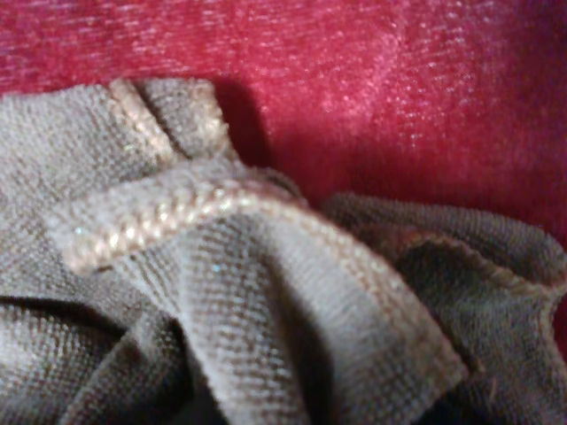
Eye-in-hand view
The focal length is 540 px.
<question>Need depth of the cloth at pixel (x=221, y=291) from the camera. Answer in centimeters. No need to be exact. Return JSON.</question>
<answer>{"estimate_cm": 8}</answer>
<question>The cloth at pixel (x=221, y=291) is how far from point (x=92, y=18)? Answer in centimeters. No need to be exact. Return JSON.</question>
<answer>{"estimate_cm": 6}</answer>
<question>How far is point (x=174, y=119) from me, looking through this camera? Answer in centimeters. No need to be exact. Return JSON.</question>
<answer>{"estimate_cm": 10}</answer>
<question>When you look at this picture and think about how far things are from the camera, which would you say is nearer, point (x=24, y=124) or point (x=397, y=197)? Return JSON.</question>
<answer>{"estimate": "point (x=24, y=124)"}</answer>
